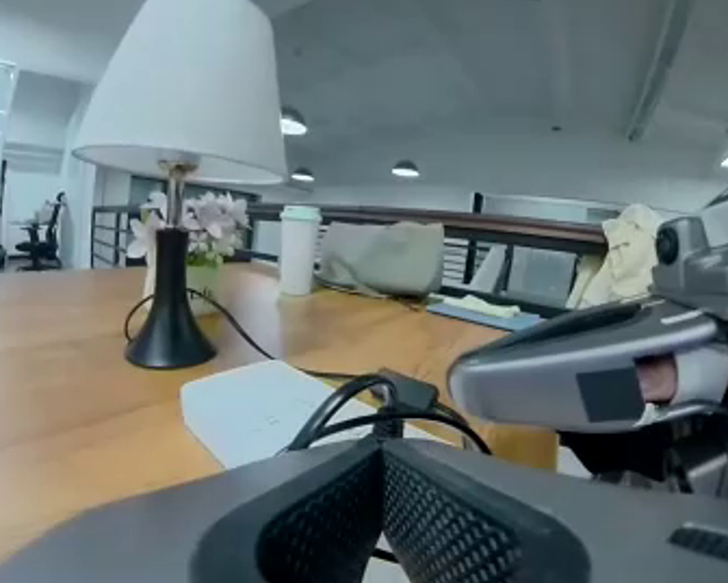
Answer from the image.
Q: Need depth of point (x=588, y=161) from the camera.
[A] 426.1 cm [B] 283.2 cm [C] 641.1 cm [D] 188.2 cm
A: A
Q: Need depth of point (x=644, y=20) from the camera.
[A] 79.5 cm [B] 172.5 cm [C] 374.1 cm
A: B
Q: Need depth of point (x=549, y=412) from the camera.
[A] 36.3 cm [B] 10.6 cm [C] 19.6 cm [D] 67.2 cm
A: B
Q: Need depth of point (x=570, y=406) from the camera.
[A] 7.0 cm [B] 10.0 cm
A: B
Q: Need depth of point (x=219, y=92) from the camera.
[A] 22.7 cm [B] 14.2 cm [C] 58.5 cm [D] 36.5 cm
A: A
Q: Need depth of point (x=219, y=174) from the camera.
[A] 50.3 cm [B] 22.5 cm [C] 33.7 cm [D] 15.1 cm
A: C
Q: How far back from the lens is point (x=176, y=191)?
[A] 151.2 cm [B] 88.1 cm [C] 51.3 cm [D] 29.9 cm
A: D
